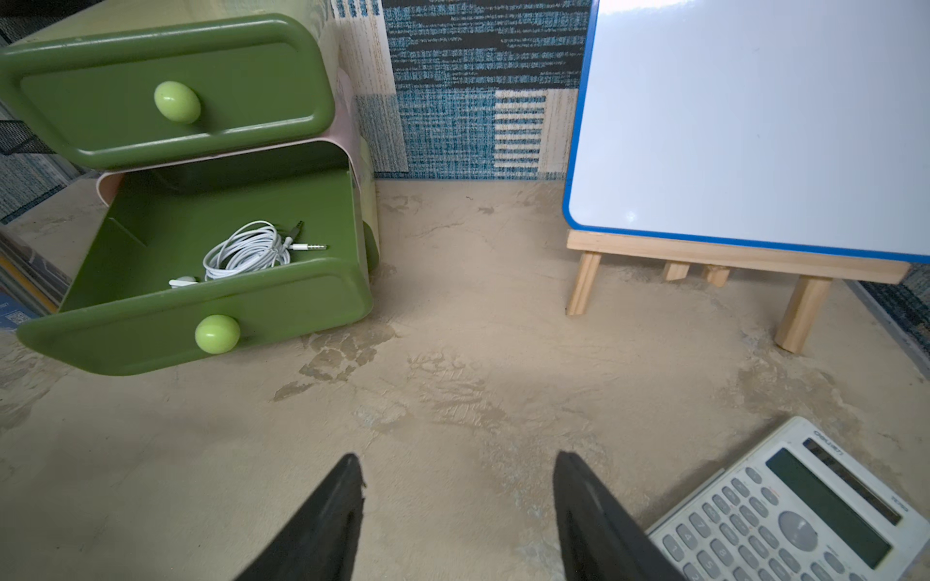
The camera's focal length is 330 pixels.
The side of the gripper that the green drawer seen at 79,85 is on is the left.
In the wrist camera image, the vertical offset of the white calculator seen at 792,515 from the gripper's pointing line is 120 mm down.
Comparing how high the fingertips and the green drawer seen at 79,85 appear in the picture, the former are lower.
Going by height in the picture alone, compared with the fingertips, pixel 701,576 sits lower.
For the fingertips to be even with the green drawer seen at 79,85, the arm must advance 180 mm.
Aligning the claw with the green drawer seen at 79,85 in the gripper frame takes 251 mm left and 103 mm up.
